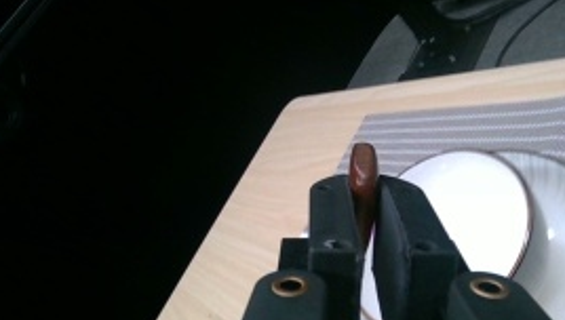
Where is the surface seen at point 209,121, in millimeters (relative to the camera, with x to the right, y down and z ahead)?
(-191, -103, 1243)

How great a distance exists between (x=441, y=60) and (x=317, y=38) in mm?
452

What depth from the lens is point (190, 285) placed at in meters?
0.581

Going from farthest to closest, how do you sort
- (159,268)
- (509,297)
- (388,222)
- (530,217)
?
(159,268), (530,217), (388,222), (509,297)

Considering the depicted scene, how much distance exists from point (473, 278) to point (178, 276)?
4.009 ft

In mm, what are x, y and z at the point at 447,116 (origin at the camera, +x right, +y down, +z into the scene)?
(152, -40, 412)

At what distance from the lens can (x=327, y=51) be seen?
1.451 metres

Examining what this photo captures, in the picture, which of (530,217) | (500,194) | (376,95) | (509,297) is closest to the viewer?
(509,297)

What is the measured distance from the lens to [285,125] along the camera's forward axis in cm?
65.3

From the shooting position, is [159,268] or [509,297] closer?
[509,297]

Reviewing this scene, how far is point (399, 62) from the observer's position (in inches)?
61.65

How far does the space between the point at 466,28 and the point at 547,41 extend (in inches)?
12.20

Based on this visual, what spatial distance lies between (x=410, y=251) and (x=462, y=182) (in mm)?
212

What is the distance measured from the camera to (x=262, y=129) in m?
1.336

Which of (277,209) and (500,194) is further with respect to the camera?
(277,209)

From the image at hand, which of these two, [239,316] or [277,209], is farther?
[277,209]

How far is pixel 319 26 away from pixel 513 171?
4.131ft

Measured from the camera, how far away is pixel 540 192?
282mm

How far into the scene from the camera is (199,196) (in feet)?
4.054

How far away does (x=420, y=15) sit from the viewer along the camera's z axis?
1449mm

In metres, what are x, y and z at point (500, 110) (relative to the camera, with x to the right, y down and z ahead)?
(0.181, -0.041, 0.369)

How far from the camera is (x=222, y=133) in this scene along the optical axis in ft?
4.150

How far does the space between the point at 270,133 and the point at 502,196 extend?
459mm
